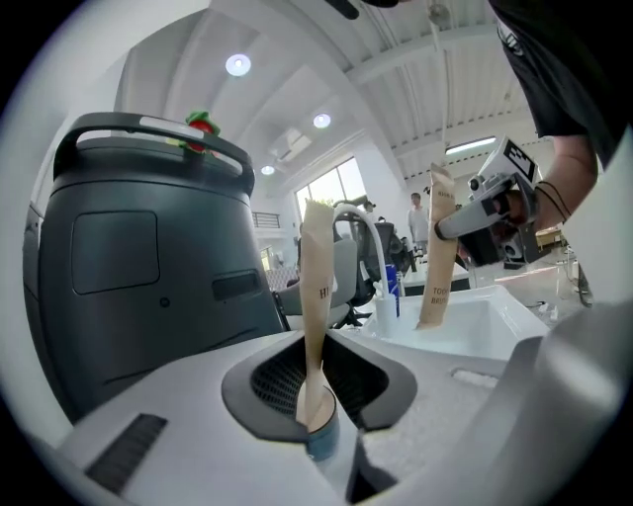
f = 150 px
Is the distance from the camera to pixel (336, 123) greater than the distance to pixel (325, 189)? Return a boolean.
false
Is the distance from the camera to pixel (366, 192) greater than the distance to pixel (387, 225)? Return a boolean.
true
Is the distance from the camera to pixel (234, 124) greater than the distance to pixel (283, 207)? Return a boolean.
false
